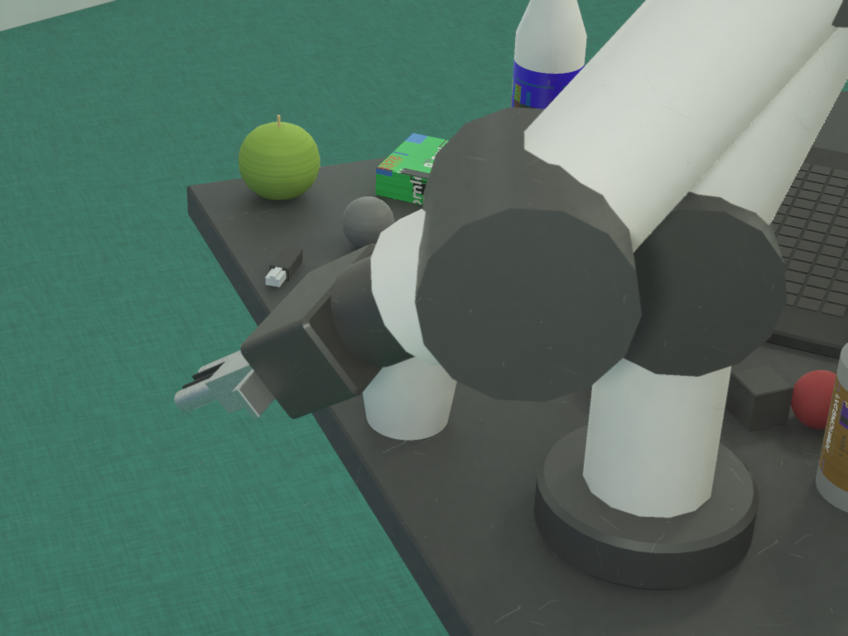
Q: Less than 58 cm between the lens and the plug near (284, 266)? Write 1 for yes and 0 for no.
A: 0
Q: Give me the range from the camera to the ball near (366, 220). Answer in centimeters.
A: 128.4 cm from the camera.
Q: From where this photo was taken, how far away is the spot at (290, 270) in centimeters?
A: 125.9 cm from the camera.
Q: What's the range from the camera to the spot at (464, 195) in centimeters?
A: That's 74.7 cm.
